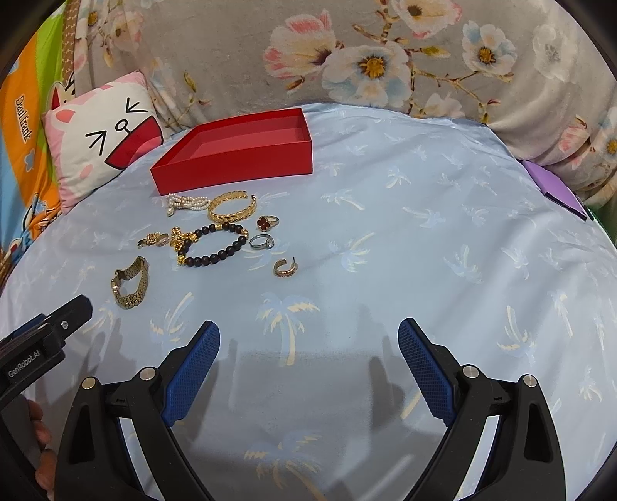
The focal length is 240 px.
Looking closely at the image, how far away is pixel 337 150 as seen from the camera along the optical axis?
38.0 centimetres

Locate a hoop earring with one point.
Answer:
(285, 268)

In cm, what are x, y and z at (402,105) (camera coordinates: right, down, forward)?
(24.0, -40.4, 49.6)

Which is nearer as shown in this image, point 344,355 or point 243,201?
point 344,355

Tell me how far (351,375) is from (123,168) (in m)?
0.666

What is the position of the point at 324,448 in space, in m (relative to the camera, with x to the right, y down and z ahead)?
(0.008, 0.099, 0.096)

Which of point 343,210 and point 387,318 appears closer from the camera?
point 387,318

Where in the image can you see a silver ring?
[262, 242]

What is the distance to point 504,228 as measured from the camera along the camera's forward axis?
0.722ft

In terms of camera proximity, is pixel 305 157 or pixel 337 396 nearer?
pixel 337 396

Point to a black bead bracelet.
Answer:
[218, 245]

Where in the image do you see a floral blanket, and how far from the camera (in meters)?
[347,58], 0.410 meters

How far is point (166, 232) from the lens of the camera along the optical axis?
0.784ft

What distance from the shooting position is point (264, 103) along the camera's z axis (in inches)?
20.95

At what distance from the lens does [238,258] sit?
202 millimetres

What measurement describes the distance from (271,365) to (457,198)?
296 mm

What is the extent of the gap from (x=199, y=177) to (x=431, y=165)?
356 millimetres

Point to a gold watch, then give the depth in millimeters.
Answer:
[129,283], 184 millimeters

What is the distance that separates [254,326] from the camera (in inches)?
6.05

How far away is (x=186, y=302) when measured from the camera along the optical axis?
169 millimetres

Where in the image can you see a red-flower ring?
[267,222]

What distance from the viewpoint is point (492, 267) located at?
0.582ft

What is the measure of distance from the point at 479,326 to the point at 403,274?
0.075 meters
